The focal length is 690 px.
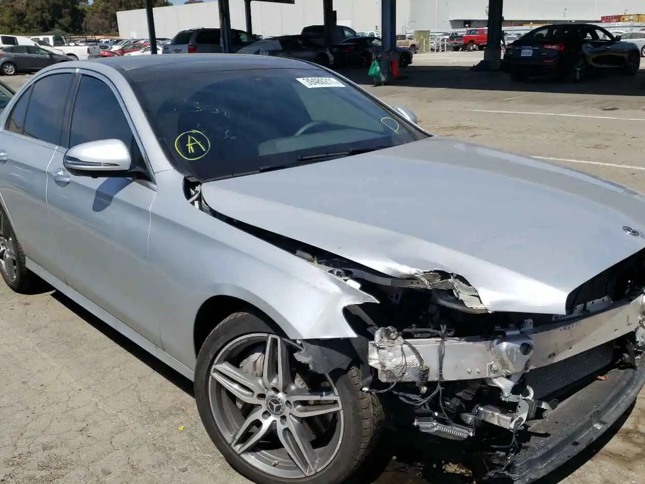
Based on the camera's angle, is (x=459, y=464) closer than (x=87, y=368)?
Yes

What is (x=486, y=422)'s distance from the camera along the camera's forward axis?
2.53 meters

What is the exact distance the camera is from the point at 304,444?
279 centimetres

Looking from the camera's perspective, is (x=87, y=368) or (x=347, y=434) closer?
(x=347, y=434)

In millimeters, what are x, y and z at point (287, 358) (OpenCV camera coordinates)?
(-142, 468, 2750)

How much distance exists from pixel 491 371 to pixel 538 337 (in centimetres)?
23

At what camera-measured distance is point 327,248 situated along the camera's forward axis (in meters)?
2.61

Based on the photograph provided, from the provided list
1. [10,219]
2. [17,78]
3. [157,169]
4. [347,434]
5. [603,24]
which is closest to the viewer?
[347,434]

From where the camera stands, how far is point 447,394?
2.54m

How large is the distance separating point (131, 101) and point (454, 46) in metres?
53.0

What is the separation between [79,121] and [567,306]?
3022 millimetres

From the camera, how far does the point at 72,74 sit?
14.4ft

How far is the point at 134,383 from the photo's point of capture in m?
3.95

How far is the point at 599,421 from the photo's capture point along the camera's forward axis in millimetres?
2771

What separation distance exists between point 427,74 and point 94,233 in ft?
84.4

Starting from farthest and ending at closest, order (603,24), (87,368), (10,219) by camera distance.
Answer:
(603,24), (10,219), (87,368)

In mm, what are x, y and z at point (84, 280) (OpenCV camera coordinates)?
(-1378, 225, 4039)

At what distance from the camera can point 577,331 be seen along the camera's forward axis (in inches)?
103

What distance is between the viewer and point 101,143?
3.39 meters

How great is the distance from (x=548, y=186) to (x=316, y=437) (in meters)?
1.60

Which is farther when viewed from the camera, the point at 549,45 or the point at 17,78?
the point at 17,78

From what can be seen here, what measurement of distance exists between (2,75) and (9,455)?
33025mm

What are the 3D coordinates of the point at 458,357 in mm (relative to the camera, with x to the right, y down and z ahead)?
(485, 412, 2418)
